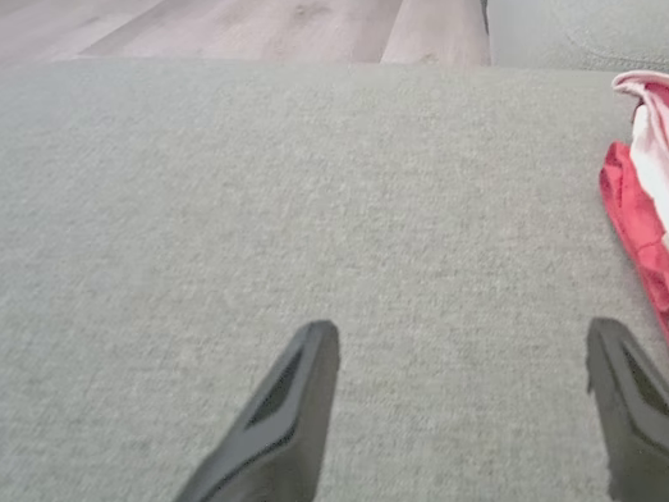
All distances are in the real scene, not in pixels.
Operator: Between point 516,155 and point 412,65, what's the distance?
Robot: Roughly 14.7 cm
Operator: Which has the larger depth value, point 136,375 or point 244,226?
Robot: Point 244,226
Operator: If I'm looking through this camera, how far away is point 305,432?
Robot: Roughly 8.5 cm
Operator: what is distance of point 412,65 to the camera
Robot: Roughly 40.4 cm
